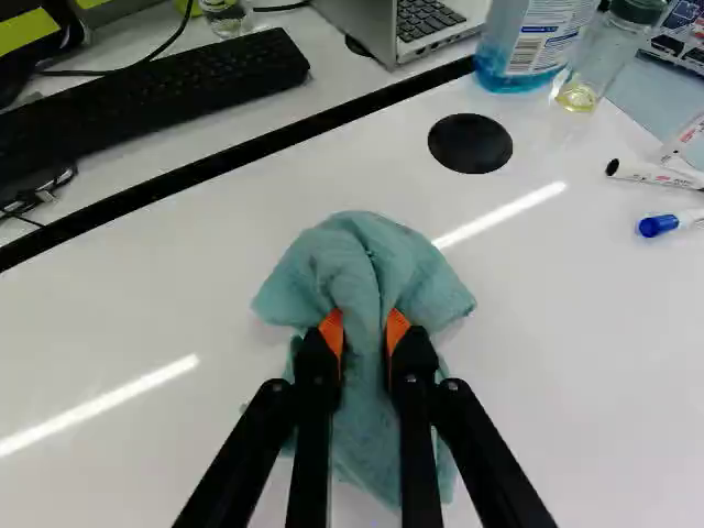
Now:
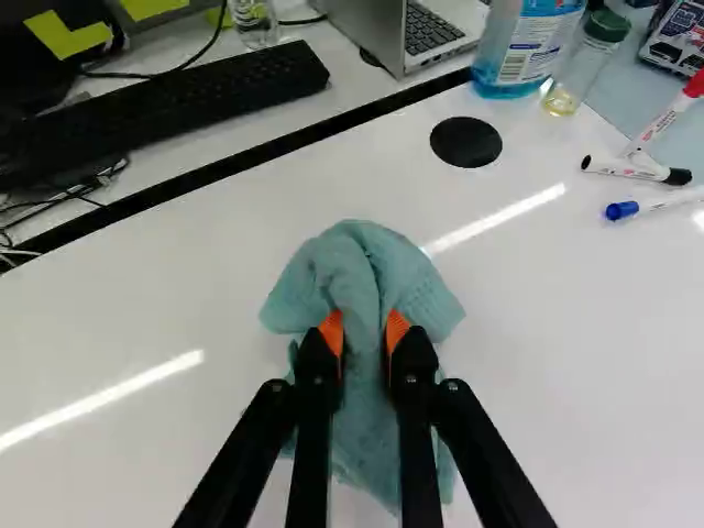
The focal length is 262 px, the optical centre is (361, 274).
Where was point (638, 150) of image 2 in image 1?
[674, 153]
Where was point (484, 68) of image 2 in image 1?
[490, 56]
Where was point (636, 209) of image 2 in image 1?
[675, 224]
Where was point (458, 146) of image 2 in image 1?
[460, 148]
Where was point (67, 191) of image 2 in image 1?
[4, 210]
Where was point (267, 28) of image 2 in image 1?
[241, 15]
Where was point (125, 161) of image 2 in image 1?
[72, 171]
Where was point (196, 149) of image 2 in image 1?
[153, 155]
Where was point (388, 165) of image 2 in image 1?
[379, 172]
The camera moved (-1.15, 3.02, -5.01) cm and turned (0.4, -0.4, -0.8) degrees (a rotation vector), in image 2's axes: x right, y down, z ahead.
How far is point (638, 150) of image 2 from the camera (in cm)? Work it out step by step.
In image 1: (674, 153)
Lens distortion: too large to triangulate
Depth by eye ~ 28.4 cm
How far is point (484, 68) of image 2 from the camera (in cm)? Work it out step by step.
In image 1: (490, 56)
Lens distortion: small
Corrected for the turn = (490, 56) rotated by (-0.4, 0.4, 0.8) degrees = (495, 60)
Shift in x = 495 - 484 = 11 px
Pixels from centre = 495 - 361 = 134 px
Depth = (focal length * move right - pixels from centre * move ahead) / shift = (262 * (-1.15) - 134 * (-5.01)) / 11 = (-301.3 - (-671.34)) / 11 = 370.04 / 11 = 33.6 cm
